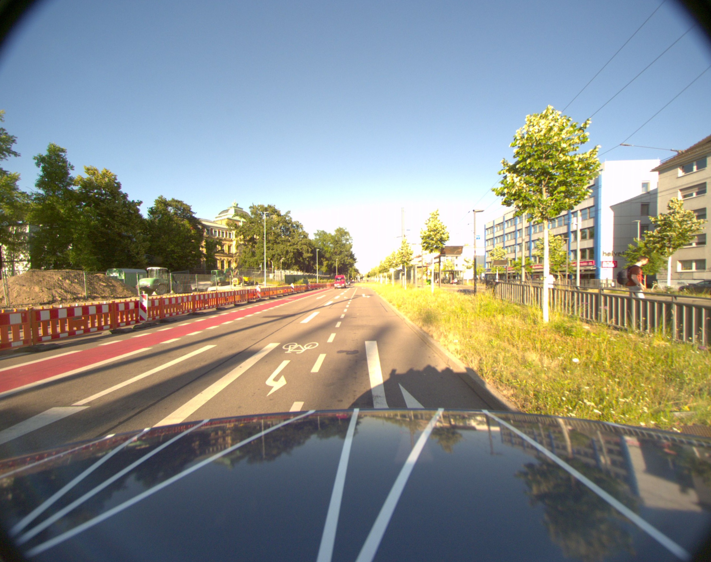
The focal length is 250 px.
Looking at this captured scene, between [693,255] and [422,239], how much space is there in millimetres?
35408

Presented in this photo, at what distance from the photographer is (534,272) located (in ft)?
178

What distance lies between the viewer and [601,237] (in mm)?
38766

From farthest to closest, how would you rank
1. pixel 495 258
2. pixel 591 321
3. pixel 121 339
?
pixel 495 258, pixel 121 339, pixel 591 321

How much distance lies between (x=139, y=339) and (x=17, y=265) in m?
56.7

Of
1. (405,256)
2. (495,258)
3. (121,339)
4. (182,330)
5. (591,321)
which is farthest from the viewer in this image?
(495,258)

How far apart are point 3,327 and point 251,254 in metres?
73.9

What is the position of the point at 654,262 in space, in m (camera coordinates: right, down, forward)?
(32.94, -2.39, 27.68)

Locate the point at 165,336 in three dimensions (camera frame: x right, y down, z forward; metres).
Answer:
(-6.50, 1.77, 8.48)

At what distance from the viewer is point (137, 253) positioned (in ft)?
125

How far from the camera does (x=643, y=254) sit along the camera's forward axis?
2906 cm

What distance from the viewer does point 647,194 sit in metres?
38.4

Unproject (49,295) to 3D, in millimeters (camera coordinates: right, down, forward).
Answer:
(-18035, 720, 14654)

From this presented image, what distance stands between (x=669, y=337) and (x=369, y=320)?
7466 mm

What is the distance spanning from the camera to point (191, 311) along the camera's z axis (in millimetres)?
12827

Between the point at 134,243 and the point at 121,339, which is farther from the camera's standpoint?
the point at 134,243

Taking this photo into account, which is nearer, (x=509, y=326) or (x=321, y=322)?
(x=509, y=326)

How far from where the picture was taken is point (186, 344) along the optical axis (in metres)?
7.16

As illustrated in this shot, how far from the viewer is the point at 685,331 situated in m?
4.42

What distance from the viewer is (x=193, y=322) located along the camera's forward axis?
1136 centimetres

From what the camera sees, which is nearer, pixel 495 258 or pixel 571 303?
pixel 571 303

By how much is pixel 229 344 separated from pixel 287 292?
23.2 m

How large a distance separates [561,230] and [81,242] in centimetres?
7359
